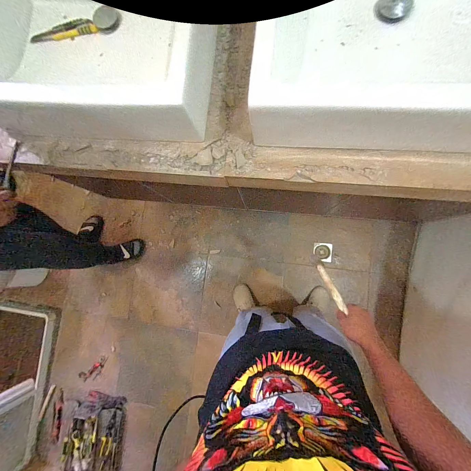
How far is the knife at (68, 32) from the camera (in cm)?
57.7
